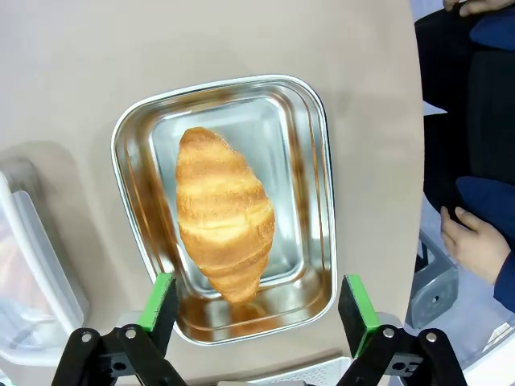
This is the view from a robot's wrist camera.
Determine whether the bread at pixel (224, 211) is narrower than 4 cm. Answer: Nope
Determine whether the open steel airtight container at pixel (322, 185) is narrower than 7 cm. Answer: Nope
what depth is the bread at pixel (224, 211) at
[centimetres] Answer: 18.5 cm
